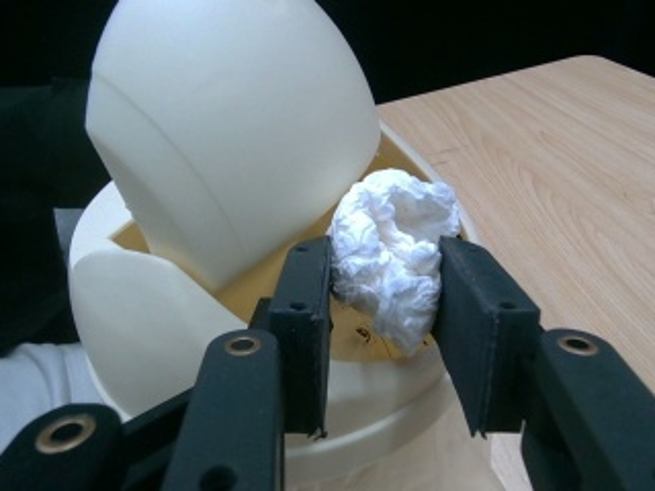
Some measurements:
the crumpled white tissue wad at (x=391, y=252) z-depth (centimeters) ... 9.2
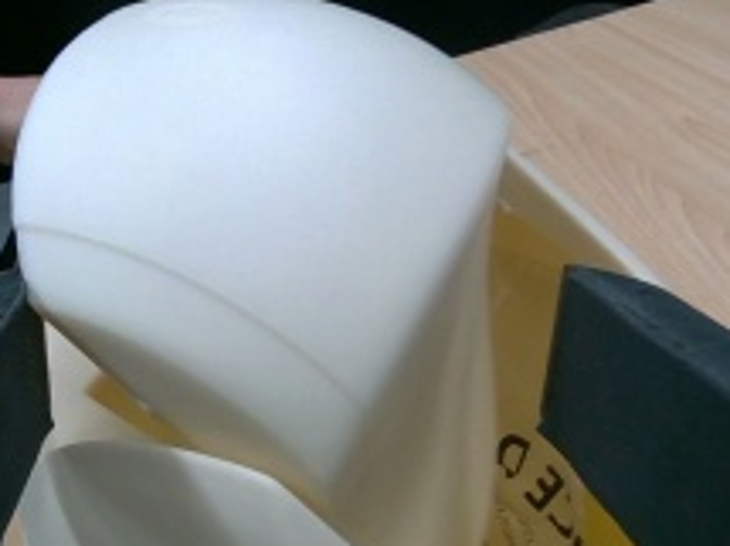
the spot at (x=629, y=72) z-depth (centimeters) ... 53.0
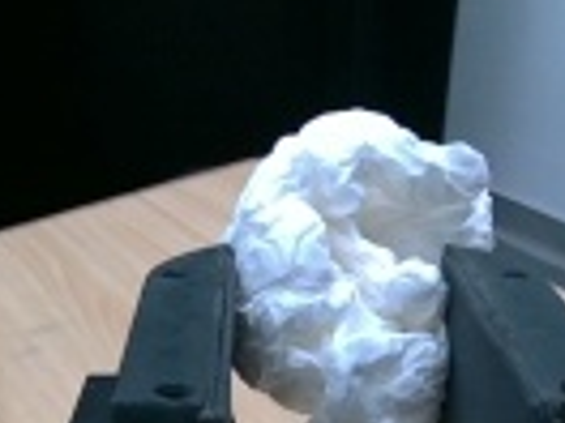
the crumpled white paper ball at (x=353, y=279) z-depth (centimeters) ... 9.9
